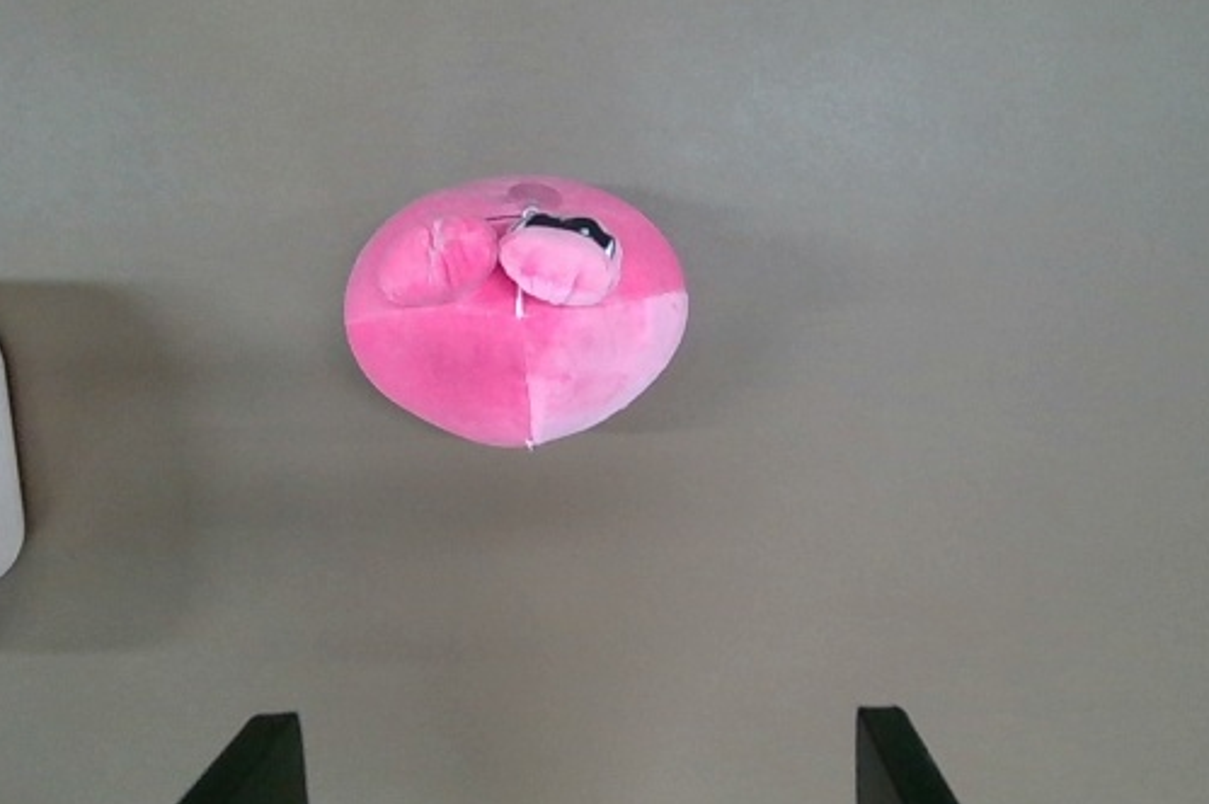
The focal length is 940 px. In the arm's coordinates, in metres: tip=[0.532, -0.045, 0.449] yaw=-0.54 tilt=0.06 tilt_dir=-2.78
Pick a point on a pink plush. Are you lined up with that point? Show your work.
Pink plush: pixel (517, 303)
Where the gripper would land: (642, 387)
Error right in the picture ≈ -0.058 m
Error up in the picture ≈ 0.052 m
Picture right, in the arm's axes = (cos(yaw), sin(yaw)) = (cos(-0.54), sin(-0.54)) = (0.858, -0.514)
Picture up, in the arm's axes = (-sin(yaw), cos(yaw)) = (0.514, 0.858)
Move = error right · picture right + error up · picture up = -0.058 · (0.858, -0.514) + 0.052 · (0.514, 0.858) = (-0.023, 0.074) m
New position = tip + move = (0.532, -0.045) + (-0.023, 0.074) = (0.509, 0.029) m
Distance to move = √((-0.023)² + 0.074²) = 0.077 m
Lined up (within 0.02 m)? 0.077 ≥ 0.02, so no
